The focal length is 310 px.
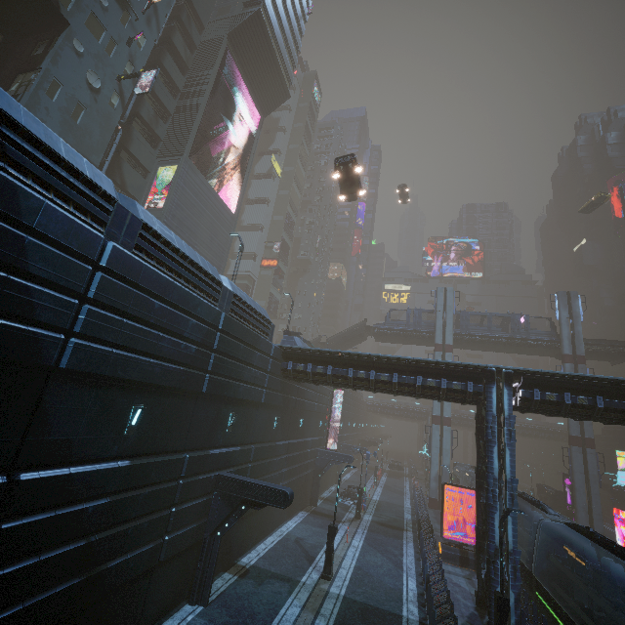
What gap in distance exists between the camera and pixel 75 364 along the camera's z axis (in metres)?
7.98

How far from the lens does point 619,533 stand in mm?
33906

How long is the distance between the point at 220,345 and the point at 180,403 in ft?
9.82

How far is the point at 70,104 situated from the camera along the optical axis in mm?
19234

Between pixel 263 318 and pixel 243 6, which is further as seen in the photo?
pixel 243 6

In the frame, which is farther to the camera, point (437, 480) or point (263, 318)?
point (437, 480)

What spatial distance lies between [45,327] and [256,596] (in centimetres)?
1473

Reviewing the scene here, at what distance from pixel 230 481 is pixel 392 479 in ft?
144

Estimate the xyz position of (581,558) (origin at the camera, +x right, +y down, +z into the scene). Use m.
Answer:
(10.51, 9.60, 12.21)

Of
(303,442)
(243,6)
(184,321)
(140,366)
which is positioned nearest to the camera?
(140,366)

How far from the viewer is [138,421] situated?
1013 centimetres

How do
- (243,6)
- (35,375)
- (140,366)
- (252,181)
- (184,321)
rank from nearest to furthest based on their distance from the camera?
(35,375) < (140,366) < (184,321) < (243,6) < (252,181)

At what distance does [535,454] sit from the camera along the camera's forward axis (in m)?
77.8

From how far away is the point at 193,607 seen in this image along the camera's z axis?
12758 millimetres

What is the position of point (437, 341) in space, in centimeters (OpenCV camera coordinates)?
(1631, 377, 4094)

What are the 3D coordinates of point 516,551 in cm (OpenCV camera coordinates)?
(945, 1108, 1450)

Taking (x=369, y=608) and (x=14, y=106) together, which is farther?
(x=369, y=608)

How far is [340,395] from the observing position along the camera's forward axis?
131 feet

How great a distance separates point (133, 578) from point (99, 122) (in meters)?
25.5

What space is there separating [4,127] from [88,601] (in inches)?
479

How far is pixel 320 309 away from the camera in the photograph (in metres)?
78.6

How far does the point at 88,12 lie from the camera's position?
19906 mm

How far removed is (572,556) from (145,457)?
17.3 meters
